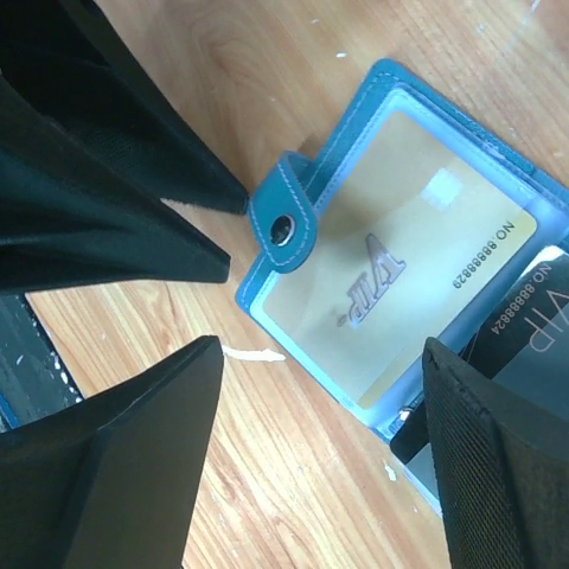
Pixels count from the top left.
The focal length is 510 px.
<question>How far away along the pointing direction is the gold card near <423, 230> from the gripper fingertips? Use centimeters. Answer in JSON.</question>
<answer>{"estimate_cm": 2.9}</answer>
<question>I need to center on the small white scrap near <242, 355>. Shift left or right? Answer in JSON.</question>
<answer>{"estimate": "left"}</answer>
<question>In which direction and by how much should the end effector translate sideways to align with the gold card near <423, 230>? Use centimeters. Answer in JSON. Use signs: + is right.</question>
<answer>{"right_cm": 3.2}</answer>
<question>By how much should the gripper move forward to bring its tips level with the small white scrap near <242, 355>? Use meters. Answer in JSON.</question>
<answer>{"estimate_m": 0.030}</answer>
